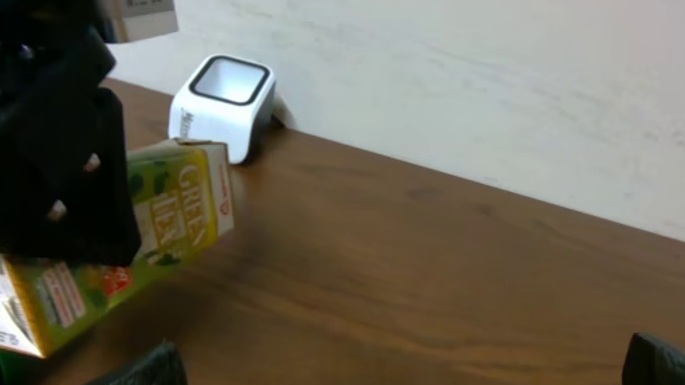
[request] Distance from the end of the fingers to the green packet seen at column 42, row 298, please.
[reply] 173 millimeters
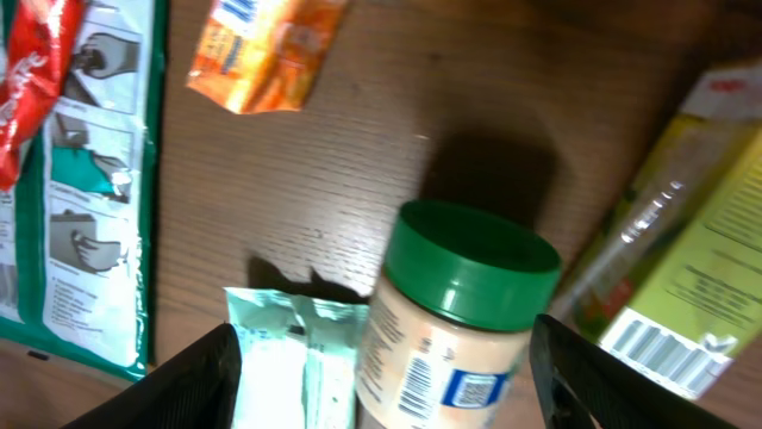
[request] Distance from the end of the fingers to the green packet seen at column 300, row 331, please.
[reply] 112 millimeters
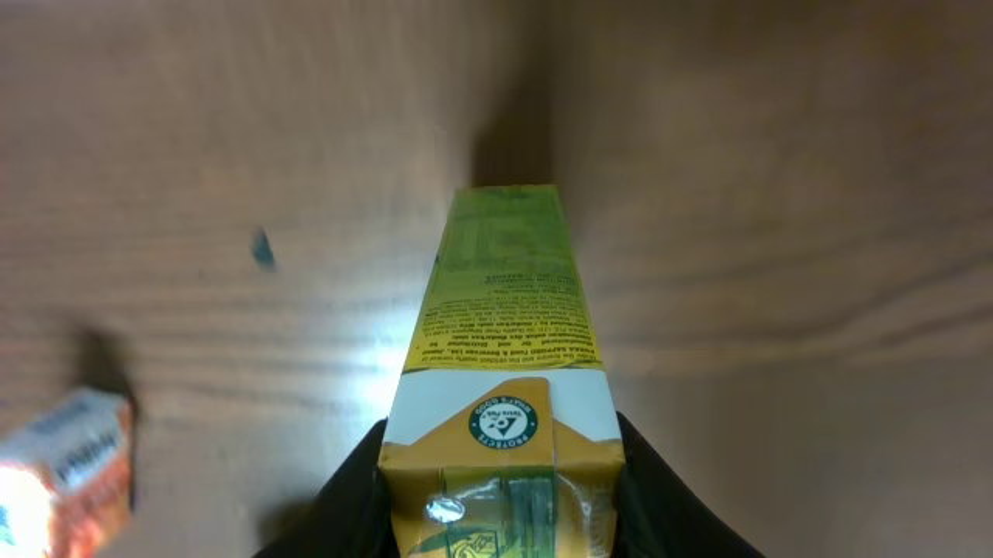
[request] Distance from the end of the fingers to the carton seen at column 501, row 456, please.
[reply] 24 millimeters
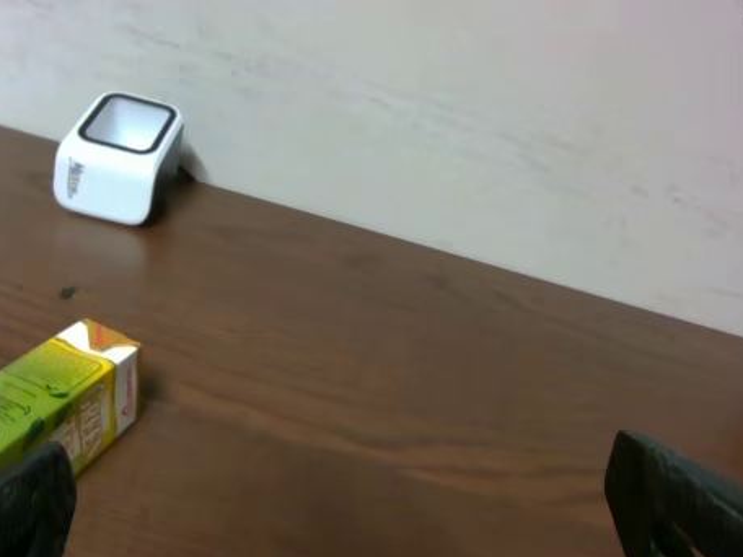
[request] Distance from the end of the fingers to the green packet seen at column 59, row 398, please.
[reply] 181 millimeters
